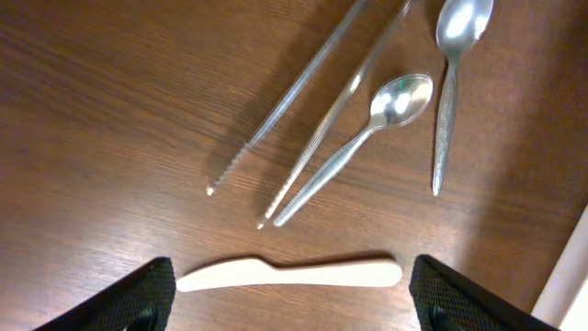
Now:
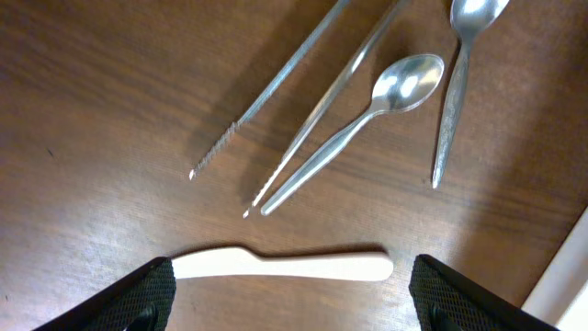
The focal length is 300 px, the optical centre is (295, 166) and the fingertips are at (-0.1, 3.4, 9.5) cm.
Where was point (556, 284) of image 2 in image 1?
[561, 284]
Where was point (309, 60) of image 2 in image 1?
[312, 84]
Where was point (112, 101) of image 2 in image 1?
[139, 129]
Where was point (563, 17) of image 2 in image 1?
[541, 31]
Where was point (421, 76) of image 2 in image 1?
[412, 94]
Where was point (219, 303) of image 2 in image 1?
[237, 314]
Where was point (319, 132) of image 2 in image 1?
[324, 149]
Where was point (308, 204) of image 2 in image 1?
[317, 215]
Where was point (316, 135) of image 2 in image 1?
[321, 151]
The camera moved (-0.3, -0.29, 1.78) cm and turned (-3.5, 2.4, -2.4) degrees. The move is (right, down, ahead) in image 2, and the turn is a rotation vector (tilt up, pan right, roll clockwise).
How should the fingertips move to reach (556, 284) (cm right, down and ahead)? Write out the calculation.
Same point in image 1: (561, 284)
Lens distortion: small
Without the rotation = (561, 284) rotated by (3.5, -2.4, 2.4) degrees = (529, 270)
Shift in x = 529 - 556 = -27 px
Pixels from centre = 529 - 295 = 234 px
Depth = (focal length * move right - pixels from centre * move ahead) / shift = (300 * (-0.3) - 234 * 1.78) / (-27) = (-90 - 416.52) / (-27) = -506.52 / (-27) = 18.8 cm
Right of the camera: about 16.6 cm
Down from the camera: about 7.5 cm
From the fingertips = (right, down, depth) - fingertips = (16.6, 7.5, 18.8) - (-0.1, 3.4, 9.5) = (16.7, 4.1, 9.3) cm
Would the fingertips close on that exact spot? no
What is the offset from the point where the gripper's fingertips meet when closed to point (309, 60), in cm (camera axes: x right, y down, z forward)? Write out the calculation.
Same point in image 1: (312, 84)
Lens distortion: small
Without the rotation = (312, 84) rotated by (3.5, -2.4, 2.4) degrees = (303, 65)
Shift in x = 303 - 309 = -6 px, too small to triangulate
Depth: about 17.8 cm
Right of the camera = (x - centre x) * depth / focal length = (309 - 295) * 17.8 / 300 = 0.8 cm
Down from the camera = (y - centre y) * depth / focal length = (60 - 166) * 17.8 / 300 = -6.3 cm
From the fingertips = (right, down, depth) - fingertips = (0.8, -6.3, 17.8) - (-0.1, 3.4, 9.5) = (0.9, -9.7, 8.3) cm
Would the fingertips close on that exact spot? no
